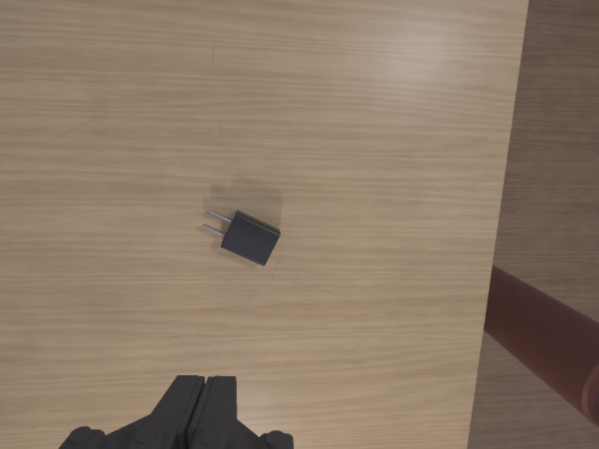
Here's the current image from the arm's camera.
The straight-line distance between the gripper tips and the charger at 248,237 is 19cm.
You point straight at pixel 314,427 after moving 4cm right and 20cm down.
The left/right displacement of pixel 77,401 relative to the tool tip is 17cm left.
The TCP must translate sideways to align with pixel 351,9, by 7cm right.
